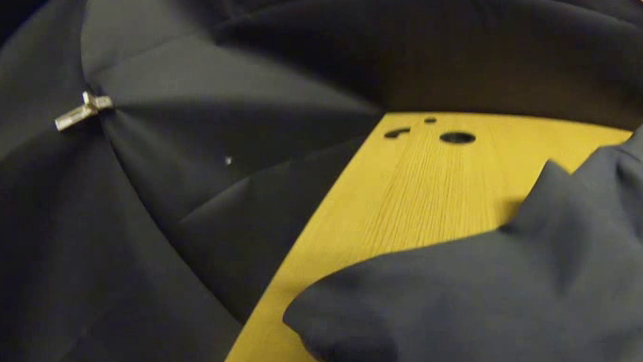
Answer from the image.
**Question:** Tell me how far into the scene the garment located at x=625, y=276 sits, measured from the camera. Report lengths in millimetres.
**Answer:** 122 millimetres or so.

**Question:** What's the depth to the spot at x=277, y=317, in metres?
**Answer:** That's 0.198 metres.

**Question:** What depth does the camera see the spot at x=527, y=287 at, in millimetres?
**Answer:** It's roughly 157 millimetres from the lens.

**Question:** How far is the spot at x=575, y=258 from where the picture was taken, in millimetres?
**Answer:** Maybe 152 millimetres.

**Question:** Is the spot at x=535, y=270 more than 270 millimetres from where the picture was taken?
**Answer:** No.

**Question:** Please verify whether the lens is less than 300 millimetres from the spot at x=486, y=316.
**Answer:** Yes.

